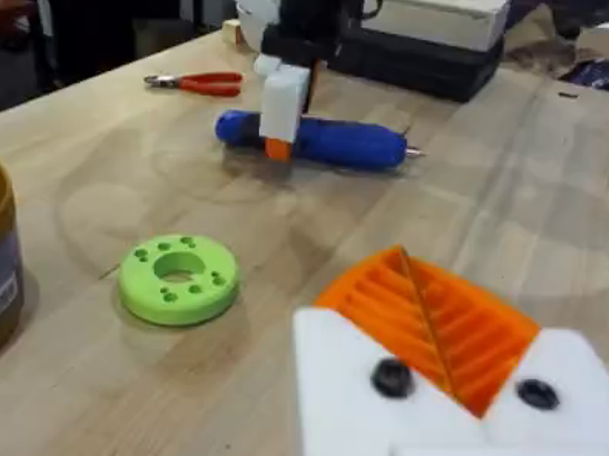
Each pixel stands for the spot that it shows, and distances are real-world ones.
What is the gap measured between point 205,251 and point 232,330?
7.0 cm

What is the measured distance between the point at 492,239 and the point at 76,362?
36.5 cm

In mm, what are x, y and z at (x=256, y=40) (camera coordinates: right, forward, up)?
(-73, 848, 281)

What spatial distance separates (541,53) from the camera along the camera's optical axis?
1540 mm

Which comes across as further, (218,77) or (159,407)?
(218,77)

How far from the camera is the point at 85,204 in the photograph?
1.664 ft

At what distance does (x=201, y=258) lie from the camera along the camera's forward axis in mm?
424

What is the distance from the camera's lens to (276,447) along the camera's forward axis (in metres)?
0.320

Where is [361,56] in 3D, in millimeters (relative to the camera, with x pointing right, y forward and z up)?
(81, 826, 248)

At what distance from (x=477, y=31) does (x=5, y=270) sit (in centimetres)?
67.8

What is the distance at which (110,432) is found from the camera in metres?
0.316

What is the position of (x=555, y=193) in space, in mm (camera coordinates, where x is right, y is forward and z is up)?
(259, 601, 35)

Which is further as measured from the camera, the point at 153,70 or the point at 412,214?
the point at 153,70

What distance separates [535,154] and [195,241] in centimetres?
43.6

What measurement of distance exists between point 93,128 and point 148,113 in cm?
7.6

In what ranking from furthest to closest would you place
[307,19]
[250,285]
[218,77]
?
1. [218,77]
2. [307,19]
3. [250,285]

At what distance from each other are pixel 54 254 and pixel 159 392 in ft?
0.561

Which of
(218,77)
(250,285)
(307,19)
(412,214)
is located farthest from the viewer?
(218,77)

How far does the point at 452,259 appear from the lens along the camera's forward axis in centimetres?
48.8

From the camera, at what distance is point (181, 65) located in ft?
2.754

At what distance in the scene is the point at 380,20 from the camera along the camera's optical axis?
829 millimetres

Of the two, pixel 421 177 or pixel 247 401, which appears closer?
pixel 247 401

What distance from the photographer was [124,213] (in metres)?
0.501
